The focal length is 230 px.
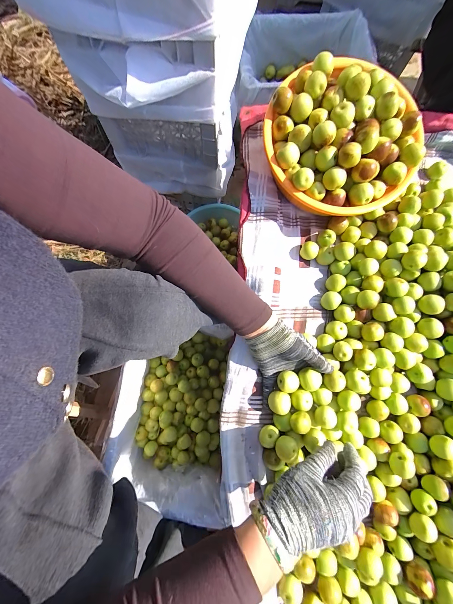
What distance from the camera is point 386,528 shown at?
36.1cm

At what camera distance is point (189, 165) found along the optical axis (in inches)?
25.71

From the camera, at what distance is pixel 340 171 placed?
1.193 feet

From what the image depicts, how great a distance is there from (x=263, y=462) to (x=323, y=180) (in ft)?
1.52

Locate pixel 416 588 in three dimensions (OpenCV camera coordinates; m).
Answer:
(0.264, 0.398, 0.326)

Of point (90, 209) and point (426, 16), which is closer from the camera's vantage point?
point (90, 209)

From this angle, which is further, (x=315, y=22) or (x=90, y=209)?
(x=315, y=22)

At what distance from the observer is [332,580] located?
1.116ft

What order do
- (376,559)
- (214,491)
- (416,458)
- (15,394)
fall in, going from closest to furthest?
(15,394) → (376,559) → (416,458) → (214,491)

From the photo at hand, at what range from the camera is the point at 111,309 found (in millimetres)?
282

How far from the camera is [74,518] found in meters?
0.28

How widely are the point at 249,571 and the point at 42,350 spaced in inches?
10.78

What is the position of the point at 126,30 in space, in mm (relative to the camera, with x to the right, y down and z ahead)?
(-162, -441, 382)

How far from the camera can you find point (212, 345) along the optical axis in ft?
2.26

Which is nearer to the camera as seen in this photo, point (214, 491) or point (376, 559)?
point (376, 559)

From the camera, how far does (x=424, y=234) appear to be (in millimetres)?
427

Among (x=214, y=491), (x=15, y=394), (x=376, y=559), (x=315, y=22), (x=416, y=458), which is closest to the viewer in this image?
(x=15, y=394)

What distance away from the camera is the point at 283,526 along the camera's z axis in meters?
0.23

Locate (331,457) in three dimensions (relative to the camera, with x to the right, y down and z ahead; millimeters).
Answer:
(130, 192, 290)

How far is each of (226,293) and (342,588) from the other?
460 mm

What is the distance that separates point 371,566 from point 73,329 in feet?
1.64

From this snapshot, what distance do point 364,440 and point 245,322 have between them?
0.935ft

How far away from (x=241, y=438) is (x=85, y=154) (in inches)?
17.16
